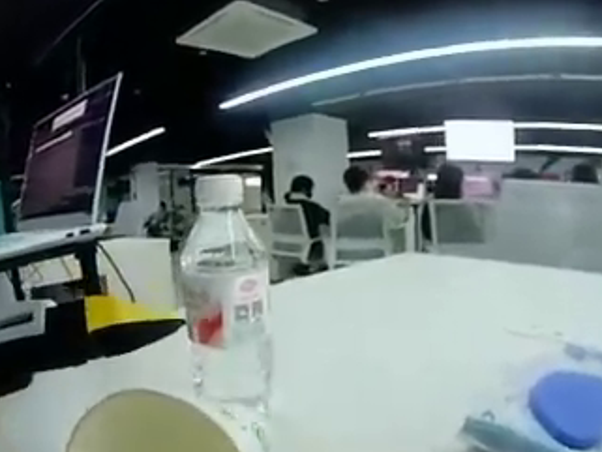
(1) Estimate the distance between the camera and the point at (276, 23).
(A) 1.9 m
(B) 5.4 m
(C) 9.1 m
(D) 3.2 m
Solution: D
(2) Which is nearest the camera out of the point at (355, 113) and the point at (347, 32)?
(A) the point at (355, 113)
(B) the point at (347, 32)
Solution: B
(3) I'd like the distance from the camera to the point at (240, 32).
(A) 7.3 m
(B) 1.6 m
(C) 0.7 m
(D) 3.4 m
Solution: D
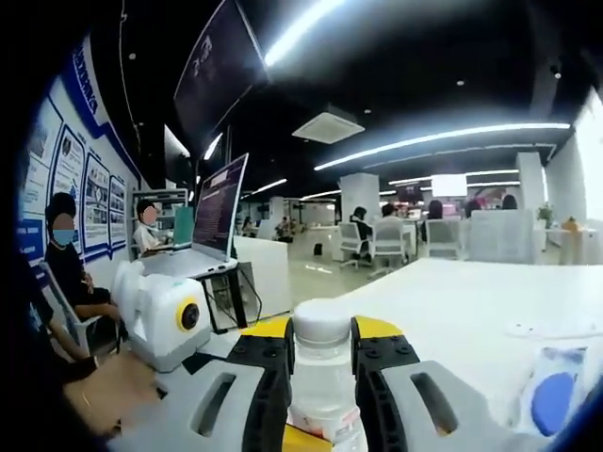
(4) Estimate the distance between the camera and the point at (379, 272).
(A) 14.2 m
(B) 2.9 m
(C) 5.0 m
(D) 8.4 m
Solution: B
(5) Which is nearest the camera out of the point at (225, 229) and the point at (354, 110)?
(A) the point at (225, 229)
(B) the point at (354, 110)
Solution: A
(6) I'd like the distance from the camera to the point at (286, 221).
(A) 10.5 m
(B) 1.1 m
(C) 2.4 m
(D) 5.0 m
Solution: D
